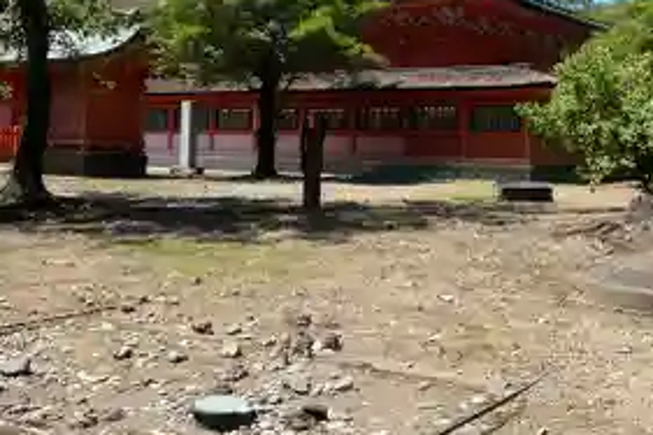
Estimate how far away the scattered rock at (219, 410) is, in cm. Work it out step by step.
Edges: (190, 413), (256, 413)
Physical size ≈ 37.5 cm
Size in pixels = 256 - 190 = 66 px
Focal length ≈ 920 px
Depth = focal length · physical size / size in pixels = 920 · 37.5 / 66 = 522.7 cm
